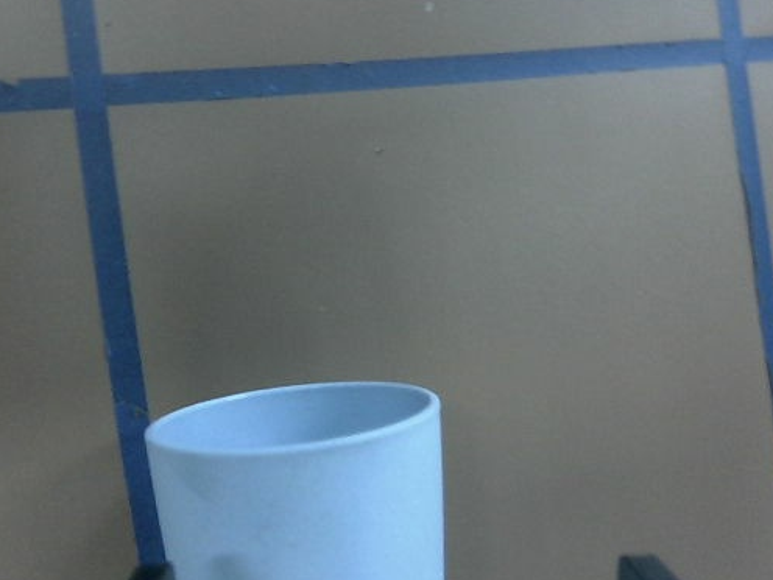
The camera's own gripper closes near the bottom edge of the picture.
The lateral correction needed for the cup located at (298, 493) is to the left.
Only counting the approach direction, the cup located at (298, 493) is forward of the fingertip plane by 0.8 cm.
